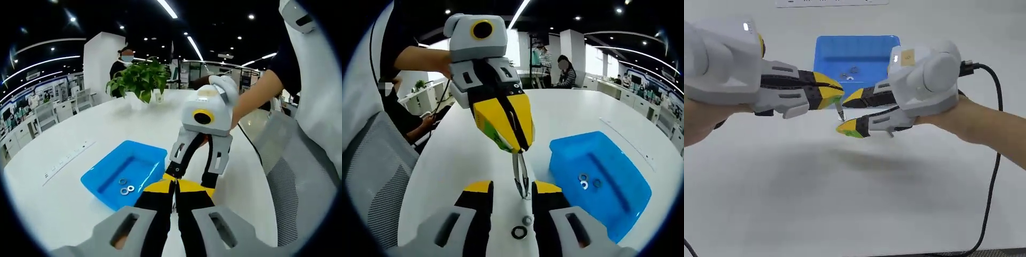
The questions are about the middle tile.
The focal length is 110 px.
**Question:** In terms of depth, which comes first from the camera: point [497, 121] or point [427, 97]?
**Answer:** point [497, 121]

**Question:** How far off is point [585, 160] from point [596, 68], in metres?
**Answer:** 6.036

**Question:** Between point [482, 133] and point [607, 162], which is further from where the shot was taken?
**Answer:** point [482, 133]

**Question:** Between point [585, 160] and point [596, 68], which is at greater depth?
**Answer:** point [596, 68]

